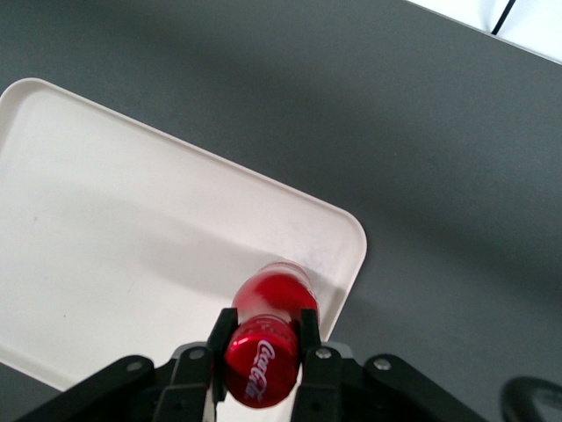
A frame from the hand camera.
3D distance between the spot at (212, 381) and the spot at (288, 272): 0.094 meters
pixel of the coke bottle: (268, 330)
